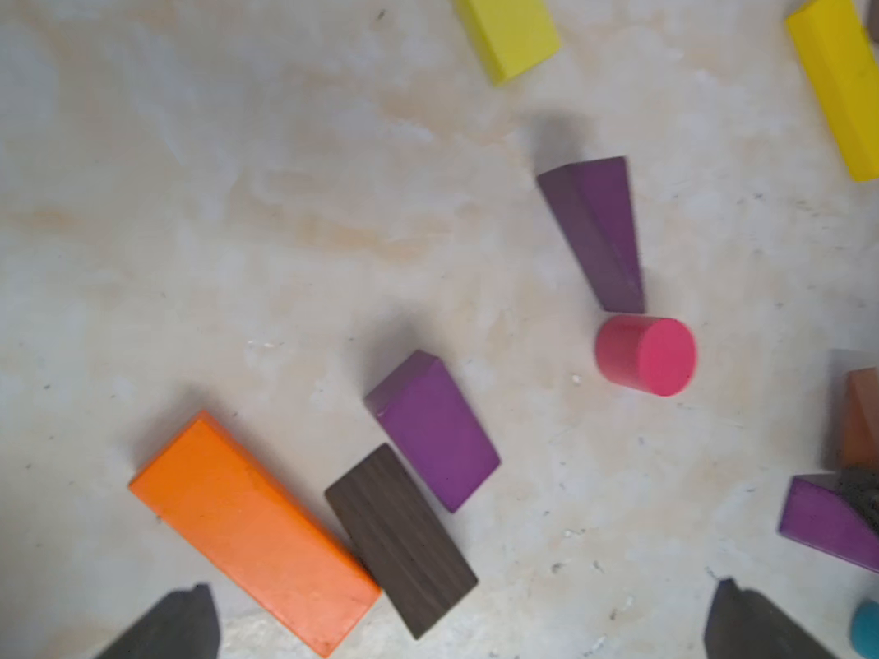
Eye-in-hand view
The side of the image the orange bar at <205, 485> must move toward to reach the pink cylinder is the right.
To place the orange bar at the small purple block at <419, 406>, the robot would have to move it horizontally to the right in the image.
Toward the orange bar, the pink cylinder must move in the image in this vertical direction: down.
